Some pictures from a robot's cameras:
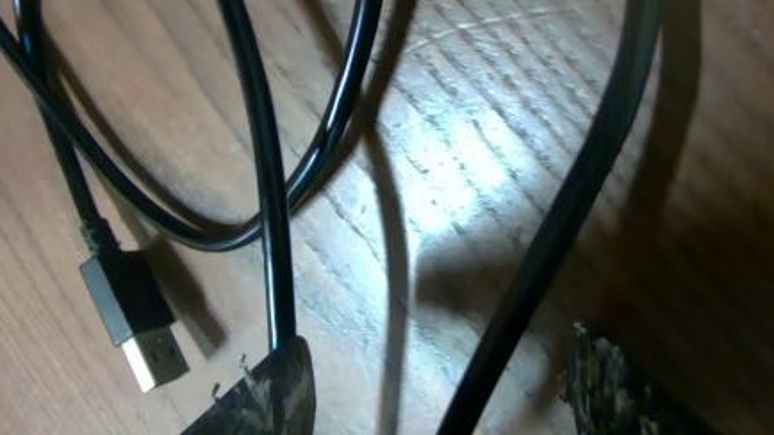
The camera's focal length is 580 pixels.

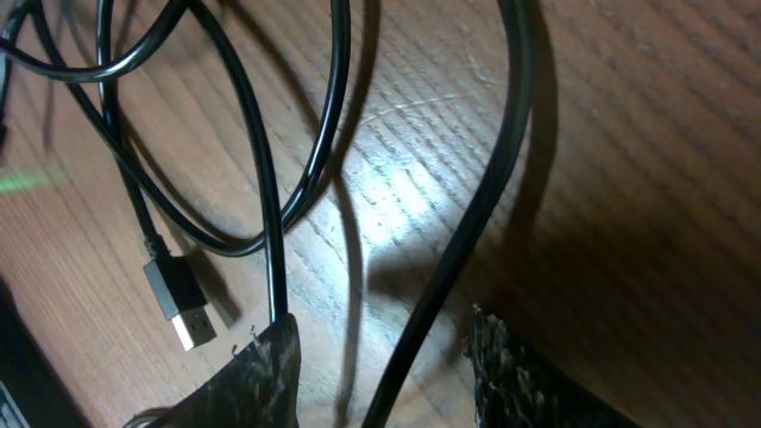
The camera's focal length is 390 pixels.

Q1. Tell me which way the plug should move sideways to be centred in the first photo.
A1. Right.

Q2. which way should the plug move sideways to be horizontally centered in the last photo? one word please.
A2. Right.

